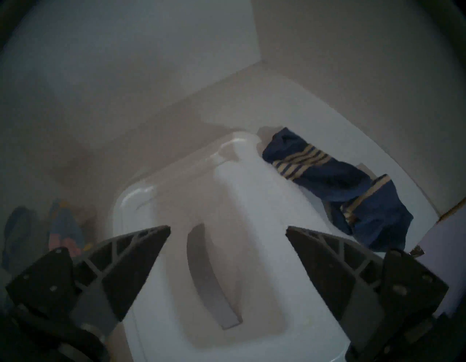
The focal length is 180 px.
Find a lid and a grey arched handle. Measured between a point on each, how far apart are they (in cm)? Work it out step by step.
Lid: at (252, 202), depth ≈ 24.8 cm
Grey arched handle: at (212, 278), depth ≈ 17.7 cm
Gap in the image plane ≈ 8.6 cm
Depth gap = 24.8 − 17.7 = 7.1 cm
Total distance = √(gap in the image plane² + depth gap²) = √(8.6² + 7.1²) = 11.2 cm
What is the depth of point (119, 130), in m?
0.440
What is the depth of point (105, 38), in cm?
28.1
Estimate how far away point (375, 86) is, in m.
0.206
